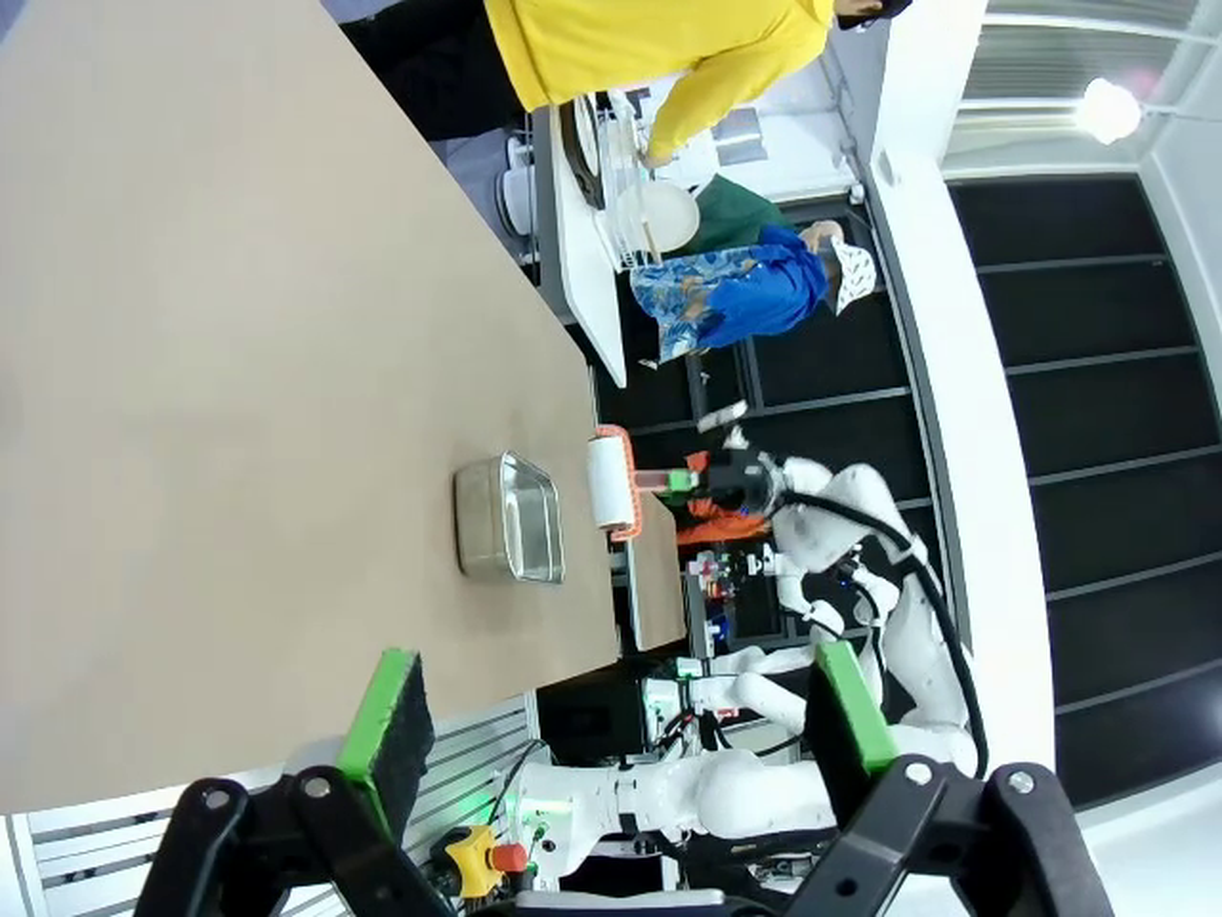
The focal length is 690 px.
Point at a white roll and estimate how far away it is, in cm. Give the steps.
Pixel: (608, 459)
Endpoints: (605, 437), (614, 528)
Span in the image = √((614 - 605)² + (528 - 437)²) = 91 px
Physical span ≈ 10.7 cm
Depth = focal length · physical span / span in the image = 690 · 10.7 / 91 = 81.1 cm
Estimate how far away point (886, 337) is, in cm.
493.7
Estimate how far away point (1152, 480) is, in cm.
400.1
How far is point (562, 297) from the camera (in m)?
1.443
